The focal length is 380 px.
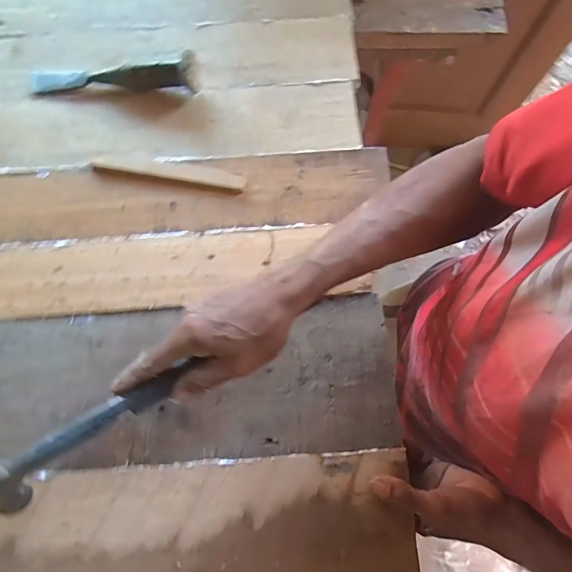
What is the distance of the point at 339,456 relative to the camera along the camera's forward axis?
41.5cm

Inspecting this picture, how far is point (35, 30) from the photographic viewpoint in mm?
558

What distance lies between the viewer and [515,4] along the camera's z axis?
981mm

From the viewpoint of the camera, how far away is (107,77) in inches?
20.89

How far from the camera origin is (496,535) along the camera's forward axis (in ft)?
1.204

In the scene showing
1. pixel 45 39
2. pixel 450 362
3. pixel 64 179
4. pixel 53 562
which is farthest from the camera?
pixel 45 39

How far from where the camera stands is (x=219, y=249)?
0.471 metres

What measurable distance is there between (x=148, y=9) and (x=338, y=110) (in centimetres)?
32.9

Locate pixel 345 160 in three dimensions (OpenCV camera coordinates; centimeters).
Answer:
(8.0, -16.7, 50.1)

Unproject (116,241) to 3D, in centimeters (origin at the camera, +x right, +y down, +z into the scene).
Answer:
(-21.6, -5.7, 47.8)

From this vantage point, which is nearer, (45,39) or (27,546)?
(27,546)

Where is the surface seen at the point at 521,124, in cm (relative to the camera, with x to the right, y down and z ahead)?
(17.6, -12.0, 28.1)

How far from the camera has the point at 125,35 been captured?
1.817 feet

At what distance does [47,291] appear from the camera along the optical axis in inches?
18.34

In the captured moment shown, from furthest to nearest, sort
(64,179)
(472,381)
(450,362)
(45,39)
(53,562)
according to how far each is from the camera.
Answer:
1. (45,39)
2. (64,179)
3. (53,562)
4. (450,362)
5. (472,381)

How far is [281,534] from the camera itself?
1.315 feet

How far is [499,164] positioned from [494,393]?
17.4cm

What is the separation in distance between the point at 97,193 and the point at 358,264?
36.5 cm

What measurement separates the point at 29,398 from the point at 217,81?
0.478 m

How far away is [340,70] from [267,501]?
56.5 cm

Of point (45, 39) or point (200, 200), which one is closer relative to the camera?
point (200, 200)

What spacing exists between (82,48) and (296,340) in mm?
526
